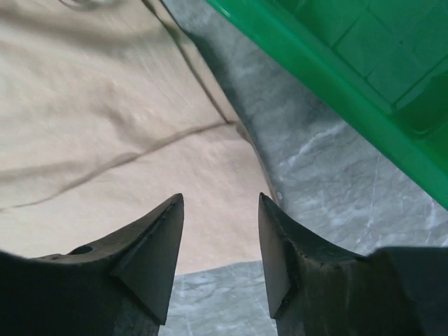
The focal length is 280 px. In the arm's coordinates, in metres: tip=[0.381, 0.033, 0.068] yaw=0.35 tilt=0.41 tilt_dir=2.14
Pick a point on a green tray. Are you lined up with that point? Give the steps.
Green tray: at (372, 57)
Spot straight below the gripper: (230, 157)
Error right in the picture ≈ 0.083 m
Error up in the picture ≈ 0.068 m
Picture right, in the arm's axes = (cos(yaw), sin(yaw)) = (cos(0.35), sin(0.35)) = (0.939, 0.343)
Picture up, in the arm's axes = (-sin(yaw), cos(yaw)) = (-0.343, 0.939)
Move = error right * picture right + error up * picture up = 0.083 * (0.939, 0.343) + 0.068 * (-0.343, 0.939) = (0.055, 0.092) m
Target = tip + move = (0.381, 0.033) + (0.055, 0.092) = (0.436, 0.125) m
Length of the move = sqrt(0.055^2 + 0.092^2) = 0.107 m
Lined up (within 0.02 m)? 0.107 >= 0.02, so no
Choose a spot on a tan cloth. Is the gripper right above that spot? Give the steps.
Tan cloth: at (119, 120)
Spot straight below the gripper: (230, 157)
Error right in the picture ≈ -0.077 m
Error up in the picture ≈ 0.025 m
Picture right, in the arm's axes = (cos(yaw), sin(yaw)) = (cos(0.35), sin(0.35)) = (0.939, 0.343)
Picture up, in the arm's axes = (-sin(yaw), cos(yaw)) = (-0.343, 0.939)
Move = error right * picture right + error up * picture up = -0.077 * (0.939, 0.343) + 0.025 * (-0.343, 0.939) = (-0.081, -0.003) m
Target = tip + move = (0.381, 0.033) + (-0.081, -0.003) = (0.300, 0.030) m
Length of the move = sqrt((-0.081)^2 + (-0.003)^2) = 0.081 m
Lined up (within 0.02 m)? 0.081 >= 0.02, so no
